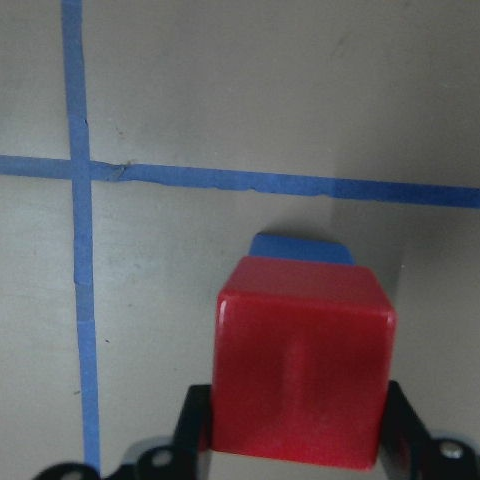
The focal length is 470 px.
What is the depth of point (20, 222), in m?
0.246
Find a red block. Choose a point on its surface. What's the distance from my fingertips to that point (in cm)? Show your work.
Where the fingertips would meet: at (291, 407), depth ~ 16.0 cm
Red block: at (305, 332), depth ~ 12.5 cm
Forward = object depth - fingertip depth = 12.5 - 16.0 = -3.5 cm
Right of the fingertips ~ 0.1 cm
Down from the fingertips ~ -3.3 cm
Total distance = sqrt(forward**2 + right**2 + down**2) = sqrt((-3.5)**2 + 0.1**2 + (-3.3)**2) = 4.8 cm
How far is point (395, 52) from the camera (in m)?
0.211
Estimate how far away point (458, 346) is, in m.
0.248
